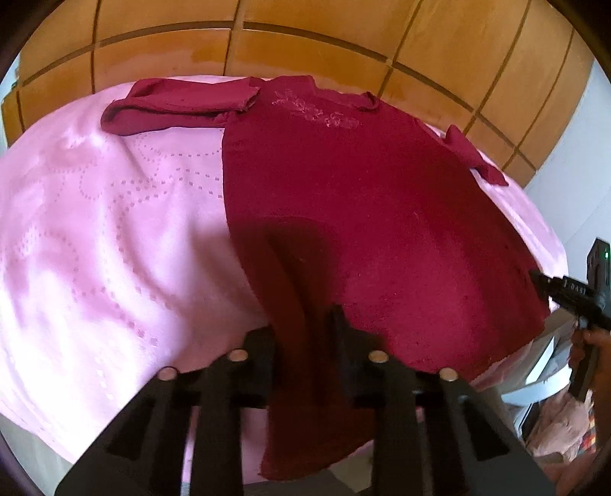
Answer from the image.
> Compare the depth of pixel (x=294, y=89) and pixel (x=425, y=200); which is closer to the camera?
Pixel (x=425, y=200) is nearer.
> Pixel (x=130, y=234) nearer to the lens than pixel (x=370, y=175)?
Yes.
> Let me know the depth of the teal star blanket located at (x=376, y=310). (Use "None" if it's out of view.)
None
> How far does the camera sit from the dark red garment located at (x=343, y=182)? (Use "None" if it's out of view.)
Somewhere near 0.190 m.
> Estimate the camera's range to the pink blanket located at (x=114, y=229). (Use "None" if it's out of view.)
The camera is 0.112 m from the pink blanket located at (x=114, y=229).
